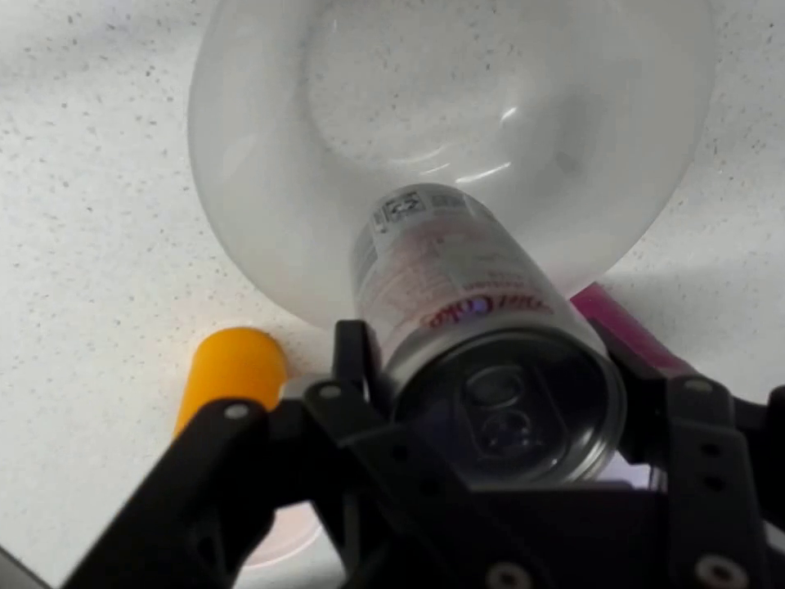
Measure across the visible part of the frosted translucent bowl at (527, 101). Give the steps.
Actual size ≈ 20.4 cm
Edges: (191, 163), (688, 163)
Size in the image = 688 − 191 = 497 px
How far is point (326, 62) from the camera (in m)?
0.28
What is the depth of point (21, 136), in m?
0.29
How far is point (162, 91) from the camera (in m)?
0.28
